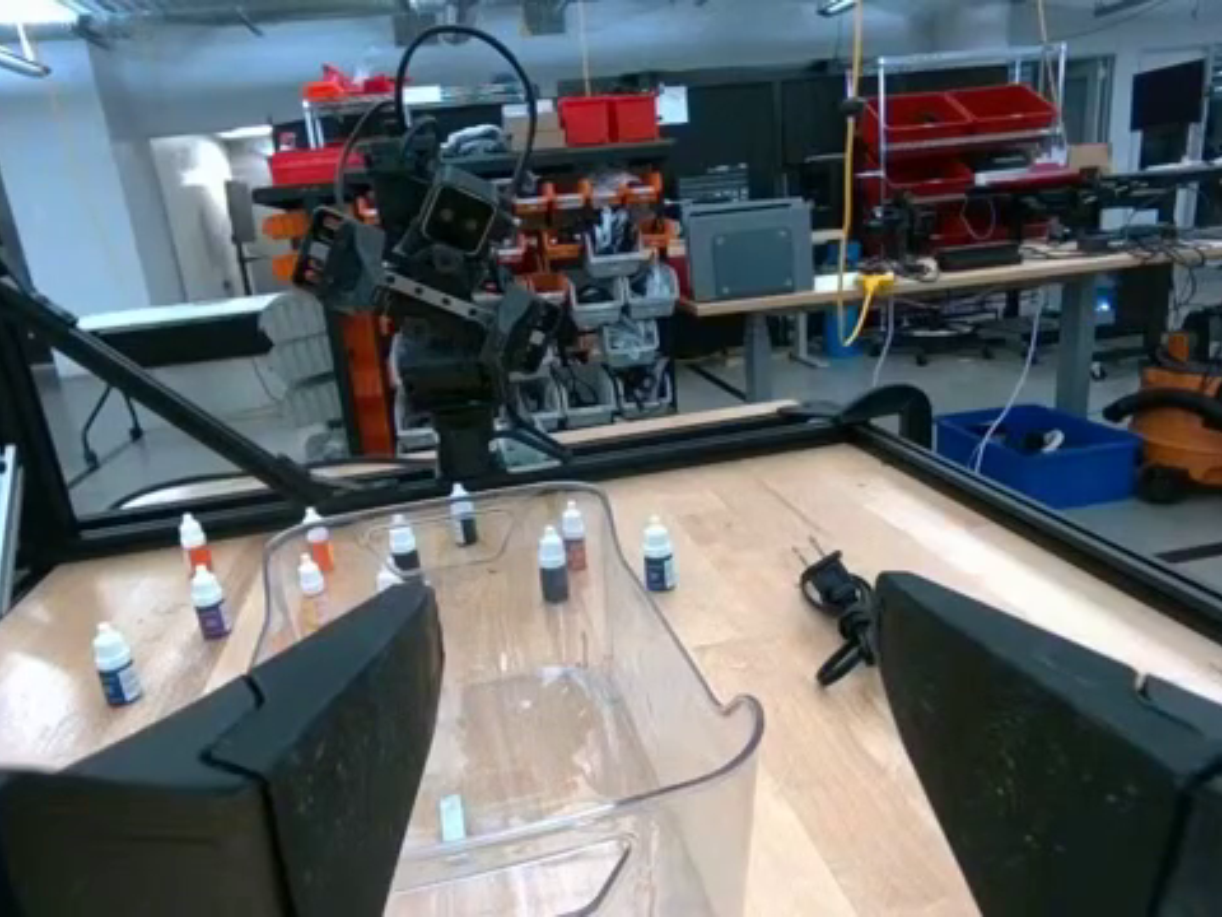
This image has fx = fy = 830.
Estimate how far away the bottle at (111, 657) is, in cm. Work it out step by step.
Physical span ≈ 5.1 cm
Edge pixels: (100, 622), (127, 704)
Span in pixels = √((127 - 100)² + (704 - 622)²) = 86 px
Distance = focal length × physical span / span in pixels = 830 × 5.1 / 86 = 49.2 cm
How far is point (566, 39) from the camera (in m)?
4.11
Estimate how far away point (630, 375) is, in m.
2.35
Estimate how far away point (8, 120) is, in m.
4.04
